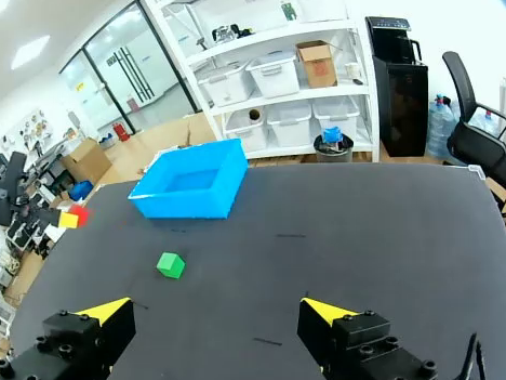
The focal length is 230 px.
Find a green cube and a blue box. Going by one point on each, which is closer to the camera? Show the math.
Green cube: pixel (171, 265), depth ≈ 35.0 cm
Blue box: pixel (190, 184), depth ≈ 53.9 cm
Comparison: 35.0 < 53.9
Closer: green cube
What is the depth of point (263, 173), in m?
0.465
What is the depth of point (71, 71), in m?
3.142
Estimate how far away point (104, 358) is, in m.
0.069
